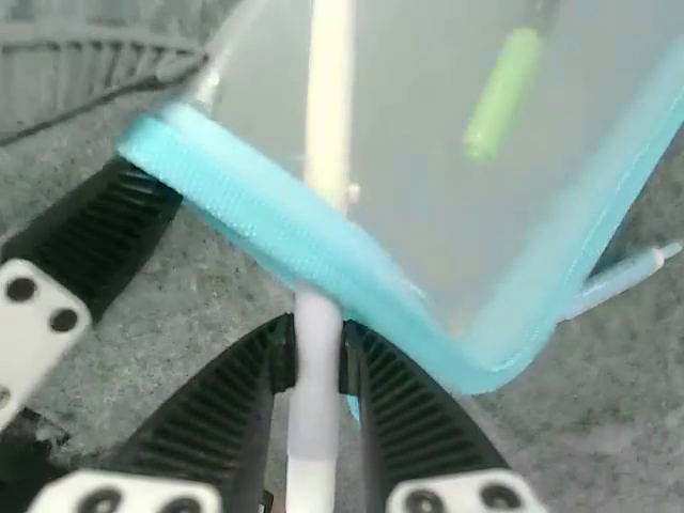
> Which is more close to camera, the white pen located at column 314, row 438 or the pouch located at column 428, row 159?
The white pen.
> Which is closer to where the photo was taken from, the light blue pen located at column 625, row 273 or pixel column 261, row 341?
Pixel column 261, row 341.
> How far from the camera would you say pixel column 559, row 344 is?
9.5 inches.
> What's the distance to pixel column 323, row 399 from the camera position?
5.1 inches.
